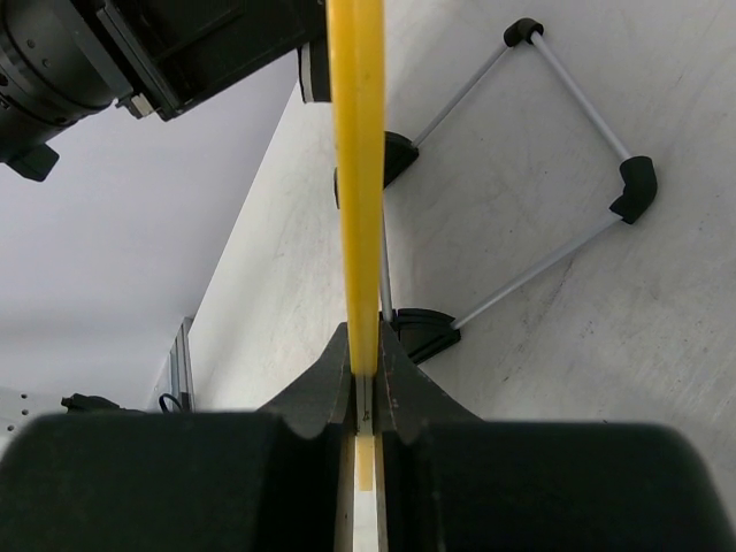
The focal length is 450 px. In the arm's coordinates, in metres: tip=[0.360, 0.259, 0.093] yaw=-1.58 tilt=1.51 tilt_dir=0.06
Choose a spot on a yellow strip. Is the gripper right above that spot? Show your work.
Yellow strip: at (353, 20)
Spot straight below the gripper: (519, 385)
Error right in the image ~ 0.086 m (as if seen from straight overhead; perspective puts the point's pixel left of the landing spot)
Error up in the image ~ -0.013 m (as if seen from straight overhead; perspective puts the point's pixel above the landing spot)
Image right, in the arm's axes = (cos(yaw), sin(yaw)) = (cos(-1.58), sin(-1.58)) = (-0.009, -1.000)
Image up, in the arm's axes = (-sin(yaw), cos(yaw)) = (1.000, -0.009)
Move = error right * image right + error up * image up = 0.086 * (-0.009, -1.000) + (-0.013) * (1.000, -0.009) = (-0.014, -0.086) m
New position = tip + move = (0.360, 0.259) + (-0.014, -0.086) = (0.346, 0.173) m
Distance to move = sqrt((-0.014)**2 + (-0.086)**2) = 0.087 m
Lined up (within 0.02 m)? 0.087 >= 0.02, so no
